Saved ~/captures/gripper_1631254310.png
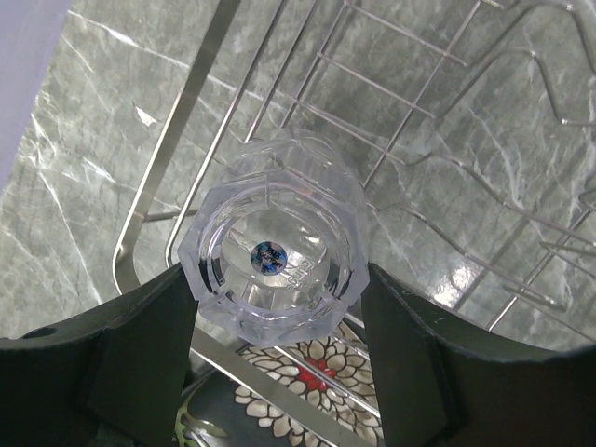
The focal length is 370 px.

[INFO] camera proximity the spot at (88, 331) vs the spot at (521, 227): the spot at (88, 331)
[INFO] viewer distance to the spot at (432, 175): 23.3 cm
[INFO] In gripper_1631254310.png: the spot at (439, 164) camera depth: 23.1 cm
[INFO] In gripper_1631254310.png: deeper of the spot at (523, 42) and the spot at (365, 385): the spot at (365, 385)
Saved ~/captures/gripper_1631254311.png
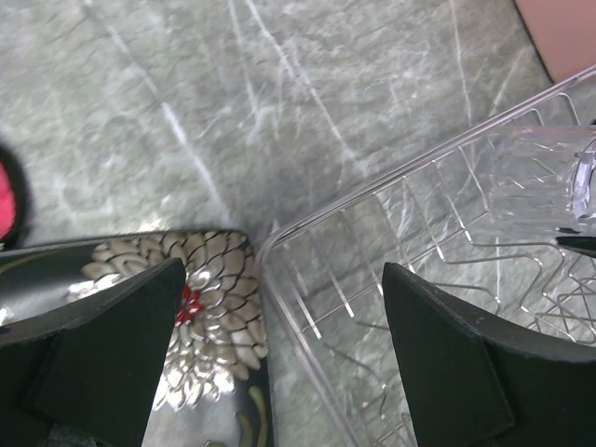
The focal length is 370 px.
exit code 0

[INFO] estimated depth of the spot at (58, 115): 24.1 cm
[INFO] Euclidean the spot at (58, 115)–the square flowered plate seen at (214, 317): 17.2 cm
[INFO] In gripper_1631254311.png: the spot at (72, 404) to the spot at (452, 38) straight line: 37.5 cm
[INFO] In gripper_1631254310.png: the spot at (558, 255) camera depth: 22.7 cm
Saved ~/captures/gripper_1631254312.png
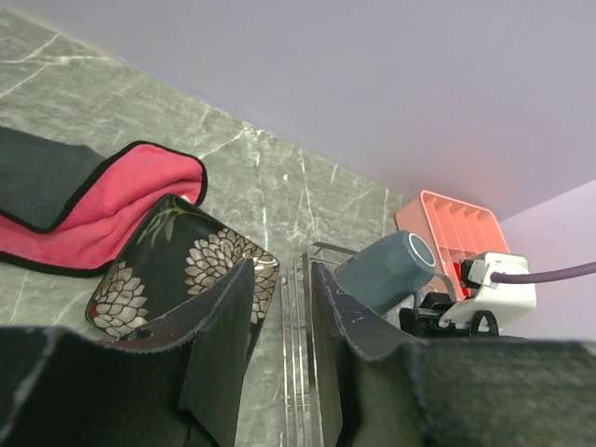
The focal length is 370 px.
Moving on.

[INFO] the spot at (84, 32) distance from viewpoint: 52.1 cm
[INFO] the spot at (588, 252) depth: 77.9 cm
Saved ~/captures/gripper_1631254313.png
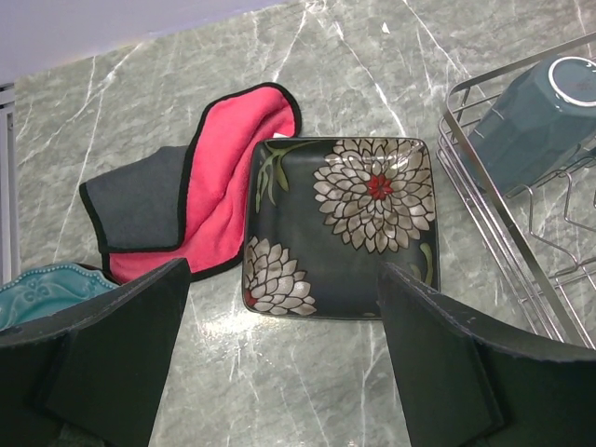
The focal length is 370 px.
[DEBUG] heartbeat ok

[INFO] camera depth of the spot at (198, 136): 43.0 cm
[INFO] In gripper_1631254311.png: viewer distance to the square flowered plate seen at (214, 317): 25.7 cm
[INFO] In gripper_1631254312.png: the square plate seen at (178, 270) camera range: 45.8 cm
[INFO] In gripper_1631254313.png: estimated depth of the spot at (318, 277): 37.4 cm
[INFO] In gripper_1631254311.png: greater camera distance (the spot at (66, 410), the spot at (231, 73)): the spot at (231, 73)
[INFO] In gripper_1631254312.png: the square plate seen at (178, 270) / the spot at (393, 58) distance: 44.4 cm
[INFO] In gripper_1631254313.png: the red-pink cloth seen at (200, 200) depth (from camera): 40.2 cm
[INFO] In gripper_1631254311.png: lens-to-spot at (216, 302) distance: 25.7 cm
